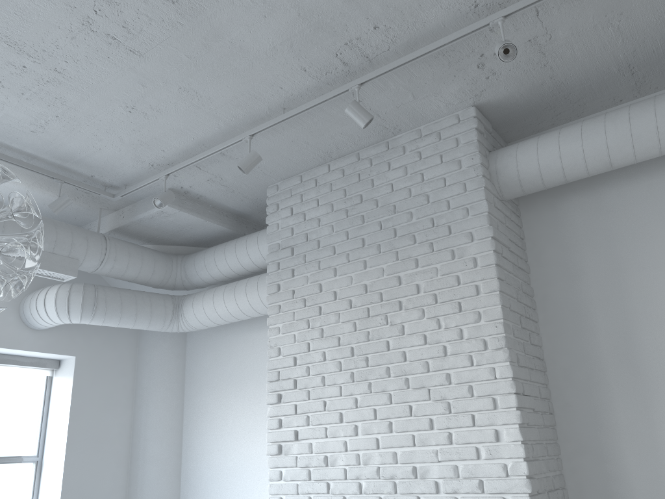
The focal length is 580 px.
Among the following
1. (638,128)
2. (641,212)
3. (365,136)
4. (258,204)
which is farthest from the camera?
(258,204)

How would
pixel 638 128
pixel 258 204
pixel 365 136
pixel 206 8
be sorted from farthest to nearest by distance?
pixel 258 204 > pixel 365 136 > pixel 638 128 > pixel 206 8

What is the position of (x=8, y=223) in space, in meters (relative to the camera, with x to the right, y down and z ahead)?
(-2.14, -0.17, 3.80)

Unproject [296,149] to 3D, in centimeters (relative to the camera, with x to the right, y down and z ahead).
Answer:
(-24, -67, 383)

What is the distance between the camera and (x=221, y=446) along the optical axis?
4743mm

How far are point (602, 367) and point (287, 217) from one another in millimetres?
2229

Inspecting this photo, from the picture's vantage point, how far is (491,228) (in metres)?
3.16

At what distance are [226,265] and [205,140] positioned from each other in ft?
4.02

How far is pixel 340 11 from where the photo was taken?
2.66m

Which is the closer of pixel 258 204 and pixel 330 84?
pixel 330 84

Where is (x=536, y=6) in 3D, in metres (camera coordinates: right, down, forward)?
(0.95, -1.13, 2.69)

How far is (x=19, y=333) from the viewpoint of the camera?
14.5ft

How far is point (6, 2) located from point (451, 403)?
9.36ft

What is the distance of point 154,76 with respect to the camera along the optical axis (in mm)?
3049

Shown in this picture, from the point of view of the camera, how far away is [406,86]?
3.23 metres

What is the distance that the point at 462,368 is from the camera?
10.1 feet

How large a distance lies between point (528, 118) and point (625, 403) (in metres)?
1.75

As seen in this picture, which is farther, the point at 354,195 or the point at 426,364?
the point at 354,195

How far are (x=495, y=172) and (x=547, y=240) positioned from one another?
22.8 inches

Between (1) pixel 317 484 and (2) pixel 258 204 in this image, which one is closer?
(1) pixel 317 484

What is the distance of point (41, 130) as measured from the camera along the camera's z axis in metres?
3.49

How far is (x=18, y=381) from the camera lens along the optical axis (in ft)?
79.7

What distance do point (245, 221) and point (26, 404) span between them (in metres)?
24.0
